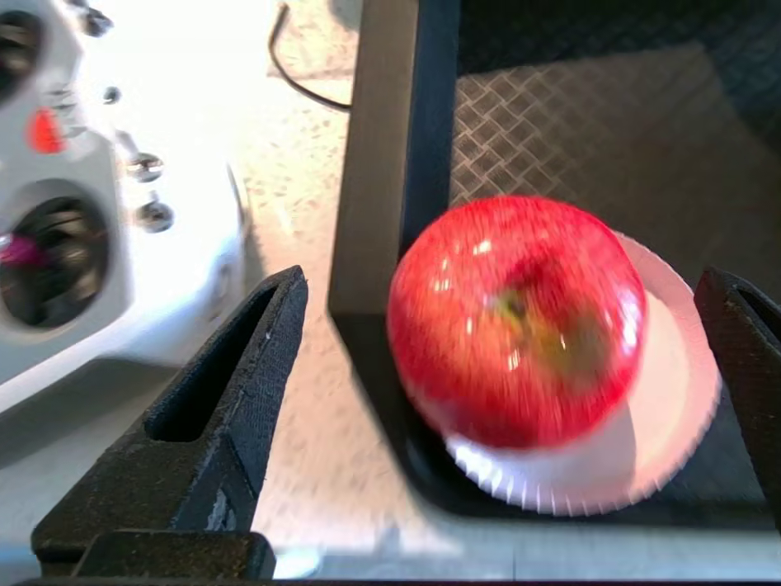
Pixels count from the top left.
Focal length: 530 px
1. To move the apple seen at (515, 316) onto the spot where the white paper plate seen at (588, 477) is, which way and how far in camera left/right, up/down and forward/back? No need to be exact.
right 3 cm, then down 6 cm, then forward 4 cm
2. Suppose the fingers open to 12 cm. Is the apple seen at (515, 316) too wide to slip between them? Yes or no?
no
